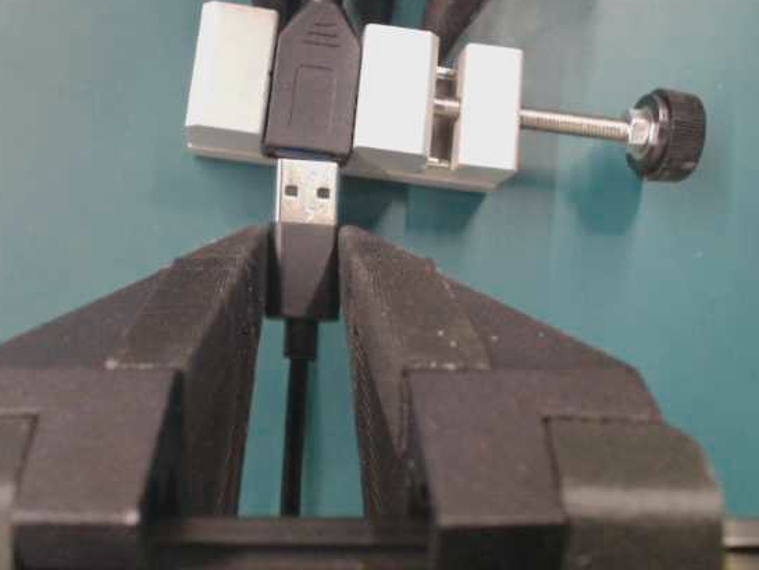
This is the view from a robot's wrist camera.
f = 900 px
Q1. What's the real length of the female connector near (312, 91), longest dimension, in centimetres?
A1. Roughly 2.9 cm.

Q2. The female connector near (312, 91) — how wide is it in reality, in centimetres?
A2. Close to 1.5 cm.

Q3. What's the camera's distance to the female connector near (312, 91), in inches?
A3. Approximately 6.5 in.

